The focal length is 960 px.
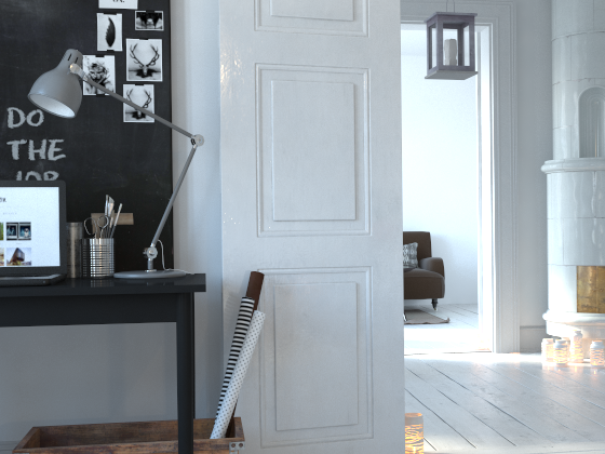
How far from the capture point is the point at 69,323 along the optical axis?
2751 mm

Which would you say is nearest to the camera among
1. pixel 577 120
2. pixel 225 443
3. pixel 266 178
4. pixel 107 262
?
pixel 225 443

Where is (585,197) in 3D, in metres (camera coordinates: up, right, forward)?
(0.20, 1.87, 6.21)

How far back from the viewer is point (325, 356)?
11.3ft

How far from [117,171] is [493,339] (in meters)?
3.98

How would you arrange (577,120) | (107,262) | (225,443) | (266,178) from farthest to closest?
(577,120), (266,178), (107,262), (225,443)

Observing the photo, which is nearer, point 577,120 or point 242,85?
point 242,85

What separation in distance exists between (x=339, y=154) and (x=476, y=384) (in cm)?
242

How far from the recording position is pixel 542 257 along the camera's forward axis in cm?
676

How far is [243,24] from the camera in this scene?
11.0ft

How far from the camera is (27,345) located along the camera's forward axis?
3.45 metres

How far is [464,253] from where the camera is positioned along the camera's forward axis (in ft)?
35.3

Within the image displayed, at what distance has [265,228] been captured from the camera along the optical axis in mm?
3383

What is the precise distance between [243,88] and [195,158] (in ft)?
1.09

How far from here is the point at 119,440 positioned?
3.18 m

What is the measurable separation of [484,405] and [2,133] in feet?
8.78

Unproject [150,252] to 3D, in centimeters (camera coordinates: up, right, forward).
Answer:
(-8, -49, 319)

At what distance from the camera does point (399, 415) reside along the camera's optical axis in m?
3.50

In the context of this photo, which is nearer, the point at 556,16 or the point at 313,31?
the point at 313,31

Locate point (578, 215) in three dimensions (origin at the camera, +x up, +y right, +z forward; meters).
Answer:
(0.08, 1.83, 6.24)

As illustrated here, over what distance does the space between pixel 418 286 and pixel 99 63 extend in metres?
6.68

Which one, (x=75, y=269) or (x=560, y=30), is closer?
(x=75, y=269)

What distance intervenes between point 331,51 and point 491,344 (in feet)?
12.5
